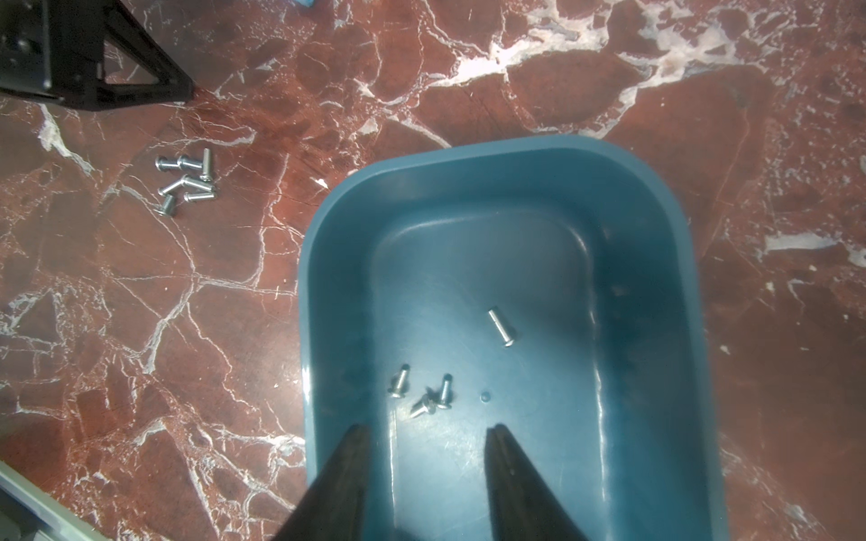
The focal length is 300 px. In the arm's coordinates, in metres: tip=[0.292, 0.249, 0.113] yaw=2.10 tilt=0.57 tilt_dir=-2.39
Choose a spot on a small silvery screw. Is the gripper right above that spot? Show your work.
Small silvery screw: at (494, 316)
Where the gripper would land: (449, 367)
Gap right in the image ≈ 0.028 m
Gap up in the image ≈ 0.031 m
Image right, in the arm's axes = (cos(yaw), sin(yaw)) = (cos(2.10), sin(2.10)) = (-0.505, 0.863)
Image up, in the arm's axes = (-sin(yaw), cos(yaw)) = (-0.863, -0.505)
Move = gap right × image right + gap up × image up = 0.028 × (-0.505, 0.863) + 0.031 × (-0.863, -0.505) = (-0.041, 0.009) m
New position = tip + move = (0.292, 0.249) + (-0.041, 0.009) = (0.251, 0.258) m
Distance to move = √((-0.041)² + 0.009²) = 0.042 m
Lined up (within 0.02 m)? 0.042 ≥ 0.02, so no
